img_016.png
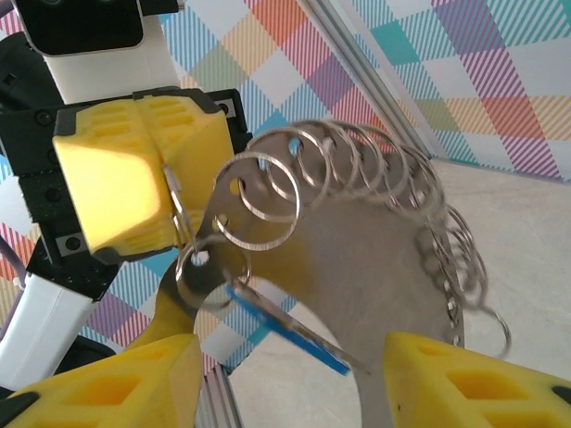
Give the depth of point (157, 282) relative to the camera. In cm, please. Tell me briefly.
78.3 centimeters from the camera.

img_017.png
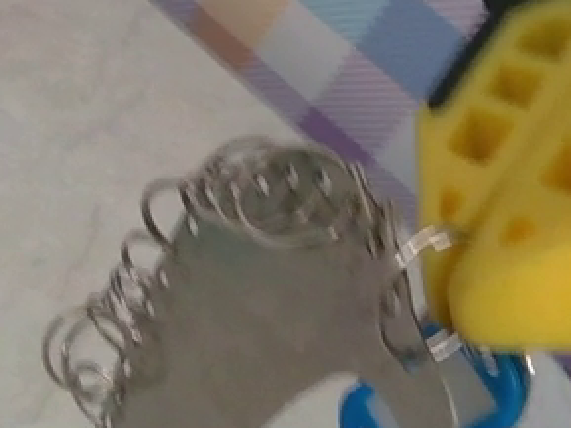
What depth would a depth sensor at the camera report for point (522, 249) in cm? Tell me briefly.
I'd estimate 12.6 centimeters.

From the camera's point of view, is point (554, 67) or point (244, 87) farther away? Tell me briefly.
Point (244, 87) sits farther back.

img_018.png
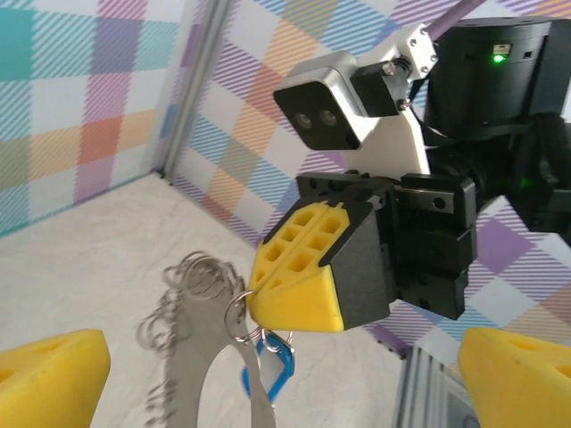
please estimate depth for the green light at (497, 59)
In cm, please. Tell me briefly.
The depth is 18.1 centimeters.

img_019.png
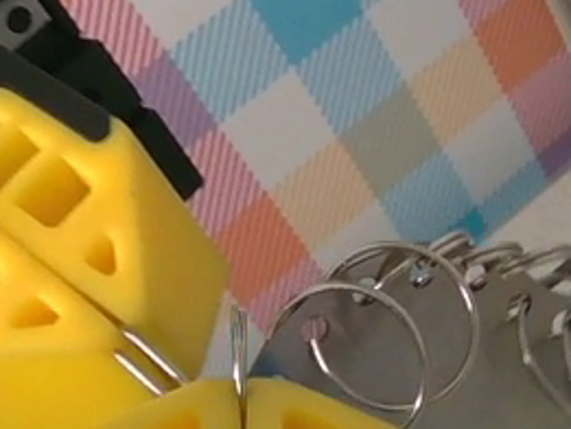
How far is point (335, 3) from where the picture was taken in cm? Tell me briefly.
About 78.5 centimeters from the camera.

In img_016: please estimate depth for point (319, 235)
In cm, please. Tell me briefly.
Approximately 9.1 centimeters.

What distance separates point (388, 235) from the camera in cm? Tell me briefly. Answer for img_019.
Around 91.0 centimeters.

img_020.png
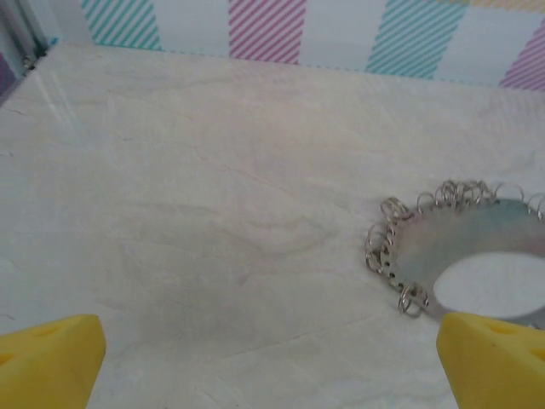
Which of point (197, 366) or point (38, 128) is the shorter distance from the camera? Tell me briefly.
It looks like point (197, 366) is nearer.

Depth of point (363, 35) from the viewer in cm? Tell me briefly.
Its depth is about 39.4 centimeters.

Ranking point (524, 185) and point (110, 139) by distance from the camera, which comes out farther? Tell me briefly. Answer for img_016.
Point (524, 185) is more distant.

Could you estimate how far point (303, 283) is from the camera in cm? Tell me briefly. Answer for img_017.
I'd say 15.6 centimeters.

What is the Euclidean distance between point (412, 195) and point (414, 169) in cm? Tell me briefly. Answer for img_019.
Close to 2.9 centimeters.

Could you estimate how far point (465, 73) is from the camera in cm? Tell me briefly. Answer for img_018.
I'd estimate 19.0 centimeters.

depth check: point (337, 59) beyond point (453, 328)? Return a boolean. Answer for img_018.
false

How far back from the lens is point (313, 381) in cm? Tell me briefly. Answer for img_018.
Maybe 61.2 centimeters.

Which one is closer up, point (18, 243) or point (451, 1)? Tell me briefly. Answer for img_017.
Point (18, 243), I think.

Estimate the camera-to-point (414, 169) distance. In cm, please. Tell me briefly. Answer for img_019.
I'd estimate 89.1 centimeters.

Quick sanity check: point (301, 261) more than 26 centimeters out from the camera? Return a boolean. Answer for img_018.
false

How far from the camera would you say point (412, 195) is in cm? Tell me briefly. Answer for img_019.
The camera is 90.3 centimeters from point (412, 195).

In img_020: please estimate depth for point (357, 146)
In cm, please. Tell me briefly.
Close to 32.7 centimeters.

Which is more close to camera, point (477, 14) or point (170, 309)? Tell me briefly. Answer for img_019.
The closer one is point (170, 309).

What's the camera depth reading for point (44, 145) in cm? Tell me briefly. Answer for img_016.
Roughly 14.2 centimeters.

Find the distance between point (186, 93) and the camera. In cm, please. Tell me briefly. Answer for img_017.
It's 74.7 centimeters away.

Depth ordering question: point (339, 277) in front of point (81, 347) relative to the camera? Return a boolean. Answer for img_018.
false

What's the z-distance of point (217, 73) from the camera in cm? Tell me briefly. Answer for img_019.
That's 76.5 centimeters.

